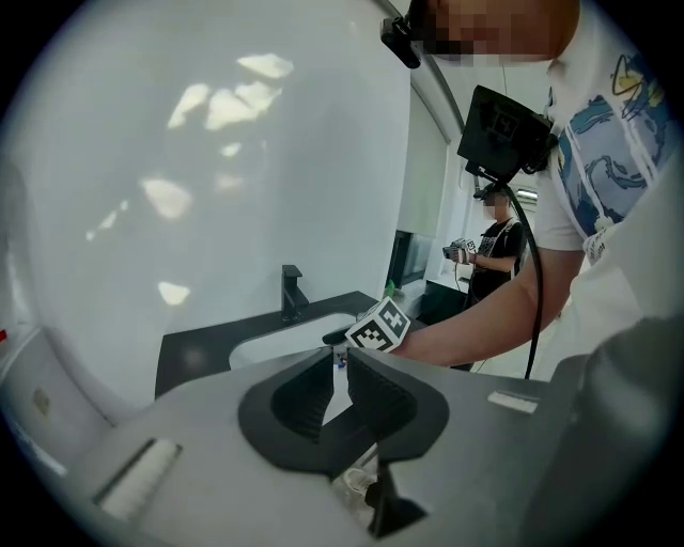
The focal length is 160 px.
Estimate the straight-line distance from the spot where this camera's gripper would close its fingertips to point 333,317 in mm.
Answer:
500

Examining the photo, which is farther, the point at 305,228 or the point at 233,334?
the point at 305,228

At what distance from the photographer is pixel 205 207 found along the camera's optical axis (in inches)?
12.78

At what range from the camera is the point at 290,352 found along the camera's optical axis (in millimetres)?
476

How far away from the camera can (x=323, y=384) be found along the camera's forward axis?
0.088m

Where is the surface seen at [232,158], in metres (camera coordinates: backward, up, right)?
(-0.327, 0.301, -0.288)

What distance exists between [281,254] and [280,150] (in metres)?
0.331

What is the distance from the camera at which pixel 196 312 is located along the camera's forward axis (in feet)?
1.204

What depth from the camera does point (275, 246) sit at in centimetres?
49.0

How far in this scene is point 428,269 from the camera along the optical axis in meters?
2.059

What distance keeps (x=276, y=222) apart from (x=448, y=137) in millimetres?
2447

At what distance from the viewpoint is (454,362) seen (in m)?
0.210

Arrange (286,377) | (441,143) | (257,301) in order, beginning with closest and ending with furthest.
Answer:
1. (286,377)
2. (257,301)
3. (441,143)

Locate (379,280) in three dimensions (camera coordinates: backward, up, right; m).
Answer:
(-0.955, -0.052, 0.233)

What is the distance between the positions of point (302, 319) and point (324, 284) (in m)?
0.188

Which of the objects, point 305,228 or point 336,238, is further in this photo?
point 336,238

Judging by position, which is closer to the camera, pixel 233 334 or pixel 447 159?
pixel 233 334

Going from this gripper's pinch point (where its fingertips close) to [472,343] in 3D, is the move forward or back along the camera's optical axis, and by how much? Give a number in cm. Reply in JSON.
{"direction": "forward", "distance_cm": 8.3}

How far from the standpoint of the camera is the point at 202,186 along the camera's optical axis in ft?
0.992

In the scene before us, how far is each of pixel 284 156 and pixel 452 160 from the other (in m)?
2.244

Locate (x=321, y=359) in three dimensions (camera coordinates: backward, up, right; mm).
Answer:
(-88, -52, -12)

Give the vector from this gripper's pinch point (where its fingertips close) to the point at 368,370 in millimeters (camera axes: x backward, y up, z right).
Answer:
(30, -1, 7)

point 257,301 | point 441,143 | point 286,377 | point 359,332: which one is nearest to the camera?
point 286,377

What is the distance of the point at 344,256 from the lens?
2.307ft

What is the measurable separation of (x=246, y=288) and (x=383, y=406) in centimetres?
50.6

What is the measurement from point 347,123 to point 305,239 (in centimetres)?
50.2

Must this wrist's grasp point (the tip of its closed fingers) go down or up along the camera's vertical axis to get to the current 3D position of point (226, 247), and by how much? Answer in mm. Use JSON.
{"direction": "up", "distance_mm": 122}
